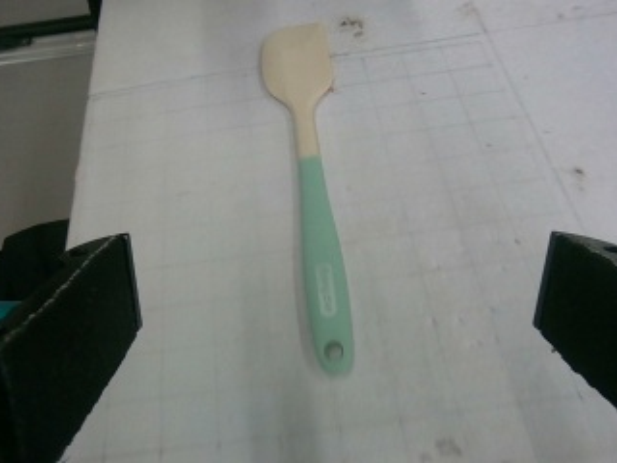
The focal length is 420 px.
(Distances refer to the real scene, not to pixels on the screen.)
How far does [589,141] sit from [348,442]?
0.625ft

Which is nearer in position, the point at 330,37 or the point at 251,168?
the point at 251,168

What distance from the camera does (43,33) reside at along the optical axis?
123.0 cm

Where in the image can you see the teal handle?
(324,290)

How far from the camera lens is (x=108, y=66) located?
264 millimetres

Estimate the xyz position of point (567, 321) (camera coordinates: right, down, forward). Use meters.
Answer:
(0.053, 0.018, 0.087)

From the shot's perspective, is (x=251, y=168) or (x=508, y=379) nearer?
(x=508, y=379)

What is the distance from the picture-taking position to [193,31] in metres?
0.273

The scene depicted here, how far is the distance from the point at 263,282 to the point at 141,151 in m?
0.107

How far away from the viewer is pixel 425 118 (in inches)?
9.13

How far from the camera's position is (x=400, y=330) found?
0.596 feet

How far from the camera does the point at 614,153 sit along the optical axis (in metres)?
0.216

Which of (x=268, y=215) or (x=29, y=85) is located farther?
(x=29, y=85)

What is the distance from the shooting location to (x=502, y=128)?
226 mm

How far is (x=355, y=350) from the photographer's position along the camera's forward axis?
17.9 centimetres

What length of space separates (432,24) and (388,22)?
2.7 centimetres

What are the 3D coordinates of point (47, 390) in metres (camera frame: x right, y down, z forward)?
(-0.038, 0.023, 0.059)

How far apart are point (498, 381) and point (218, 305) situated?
0.399ft
